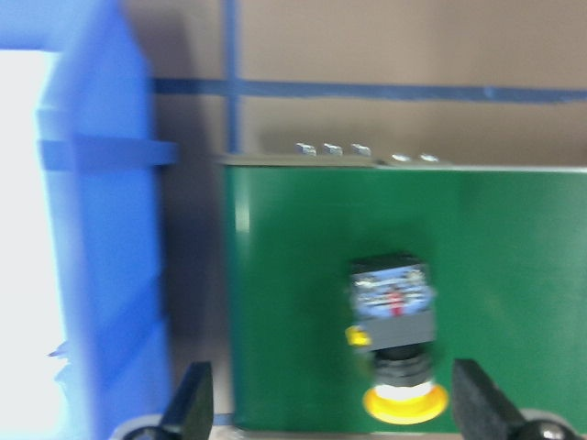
Query: Compute the lateral displacement of the blue bin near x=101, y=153 from the center of the fingertips. [millimeters] Use a full sentence.
Result: Measured left/right from the fingertips, the blue bin sits 99 mm to the left.
Query: Along the direction of approach, how far does the blue bin lie ahead of the tips in millimeters? Use a full sentence.
Result: Along the gripper's pointing direction, the blue bin lies ahead of the fingertips by 37 mm.
